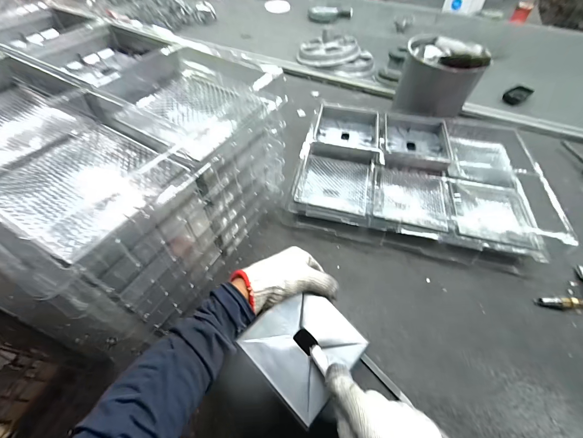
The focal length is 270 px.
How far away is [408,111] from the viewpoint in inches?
26.96

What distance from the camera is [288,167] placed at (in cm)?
65.2

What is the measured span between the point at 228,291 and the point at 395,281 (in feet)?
0.955

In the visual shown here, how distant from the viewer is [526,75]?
1.117 meters

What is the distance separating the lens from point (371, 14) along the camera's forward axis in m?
1.242

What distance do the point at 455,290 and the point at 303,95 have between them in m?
0.647

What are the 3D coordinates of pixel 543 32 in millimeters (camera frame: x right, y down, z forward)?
(1047, -774, 1135)

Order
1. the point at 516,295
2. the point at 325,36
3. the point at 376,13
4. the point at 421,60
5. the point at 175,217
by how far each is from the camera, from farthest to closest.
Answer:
the point at 376,13 → the point at 325,36 → the point at 421,60 → the point at 516,295 → the point at 175,217

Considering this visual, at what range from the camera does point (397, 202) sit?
54.9 centimetres

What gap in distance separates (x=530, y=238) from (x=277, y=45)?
3.362 ft

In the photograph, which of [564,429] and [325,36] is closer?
[564,429]

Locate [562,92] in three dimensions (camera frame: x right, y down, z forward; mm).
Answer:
(988, -461, 997)

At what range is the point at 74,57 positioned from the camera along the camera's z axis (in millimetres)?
392

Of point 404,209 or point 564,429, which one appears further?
point 404,209

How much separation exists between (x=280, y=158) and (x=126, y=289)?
28.7 cm

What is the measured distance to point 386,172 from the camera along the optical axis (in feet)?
1.917

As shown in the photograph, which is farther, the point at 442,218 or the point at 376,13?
the point at 376,13

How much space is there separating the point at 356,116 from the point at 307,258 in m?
0.408

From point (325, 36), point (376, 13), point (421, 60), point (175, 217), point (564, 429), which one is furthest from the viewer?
point (376, 13)

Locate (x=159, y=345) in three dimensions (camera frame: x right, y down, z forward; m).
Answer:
(-0.142, 0.136, 0.294)

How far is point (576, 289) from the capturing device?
478mm

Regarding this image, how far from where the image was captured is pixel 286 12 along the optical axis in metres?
1.276

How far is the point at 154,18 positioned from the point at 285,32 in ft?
1.673
